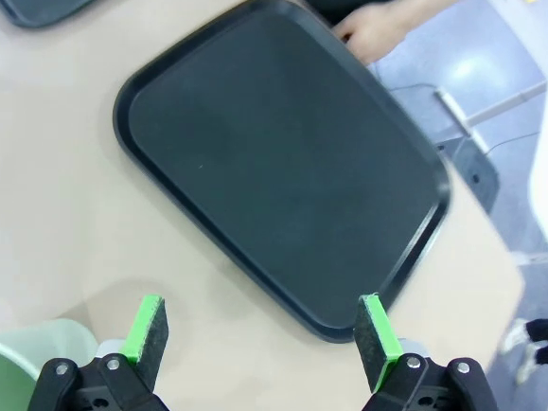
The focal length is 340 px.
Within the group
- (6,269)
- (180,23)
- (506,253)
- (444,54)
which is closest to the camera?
(6,269)

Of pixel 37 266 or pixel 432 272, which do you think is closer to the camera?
pixel 37 266

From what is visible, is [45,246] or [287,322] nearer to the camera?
[45,246]

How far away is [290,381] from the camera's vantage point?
31.1cm

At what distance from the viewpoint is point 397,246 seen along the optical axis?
0.360 metres

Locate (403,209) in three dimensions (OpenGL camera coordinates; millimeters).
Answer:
(146, -5, -368)

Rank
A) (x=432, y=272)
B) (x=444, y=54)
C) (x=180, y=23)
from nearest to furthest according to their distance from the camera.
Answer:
(x=180, y=23) < (x=432, y=272) < (x=444, y=54)

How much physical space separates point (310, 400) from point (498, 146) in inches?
71.54

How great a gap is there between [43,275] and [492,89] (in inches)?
88.47

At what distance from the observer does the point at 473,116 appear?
1.460 metres

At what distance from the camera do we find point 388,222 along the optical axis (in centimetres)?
36.0

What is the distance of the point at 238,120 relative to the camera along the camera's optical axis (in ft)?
1.064

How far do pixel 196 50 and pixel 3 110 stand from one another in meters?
0.210

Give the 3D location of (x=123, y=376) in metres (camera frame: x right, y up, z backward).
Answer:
(-0.041, -0.047, -0.080)

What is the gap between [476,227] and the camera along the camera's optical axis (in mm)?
412

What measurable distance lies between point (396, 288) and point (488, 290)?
19.2 centimetres

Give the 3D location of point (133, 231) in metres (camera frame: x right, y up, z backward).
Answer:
(-0.124, -0.023, -0.285)

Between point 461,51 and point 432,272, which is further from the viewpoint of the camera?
point 461,51

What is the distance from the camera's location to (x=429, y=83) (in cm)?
152.7

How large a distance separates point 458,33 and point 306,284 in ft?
6.819

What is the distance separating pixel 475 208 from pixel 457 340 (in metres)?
0.180

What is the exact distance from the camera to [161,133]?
0.300m

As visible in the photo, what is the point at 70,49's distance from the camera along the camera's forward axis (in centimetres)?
28.2
